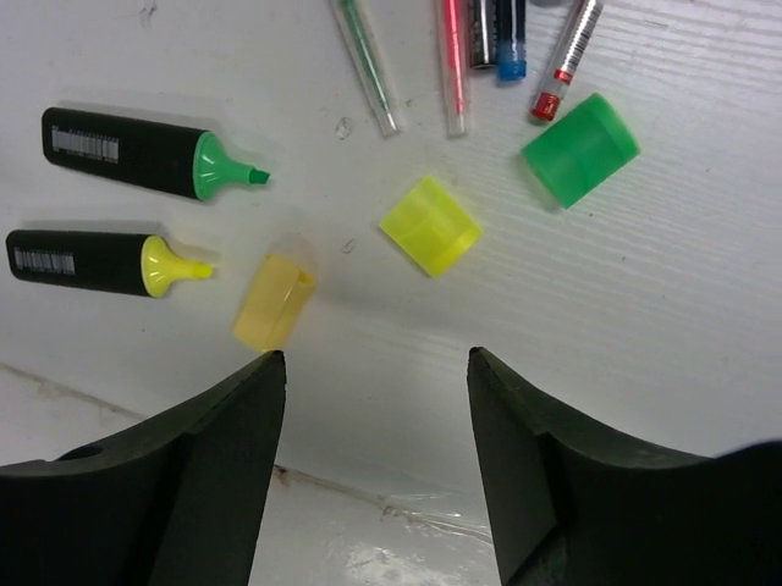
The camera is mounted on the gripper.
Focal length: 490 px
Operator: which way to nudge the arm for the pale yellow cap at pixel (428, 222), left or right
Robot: Right
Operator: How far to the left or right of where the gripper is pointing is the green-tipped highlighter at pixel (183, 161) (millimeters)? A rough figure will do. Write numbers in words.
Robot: Left by seventy-four millimetres
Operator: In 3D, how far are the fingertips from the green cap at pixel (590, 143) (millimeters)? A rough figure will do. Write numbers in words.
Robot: One hundred one millimetres
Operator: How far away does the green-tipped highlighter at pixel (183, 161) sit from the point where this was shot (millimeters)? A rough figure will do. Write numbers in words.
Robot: One hundred eighty-three millimetres
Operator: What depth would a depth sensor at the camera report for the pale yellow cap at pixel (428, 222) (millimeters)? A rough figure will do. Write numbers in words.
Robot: One hundred eighty-two millimetres
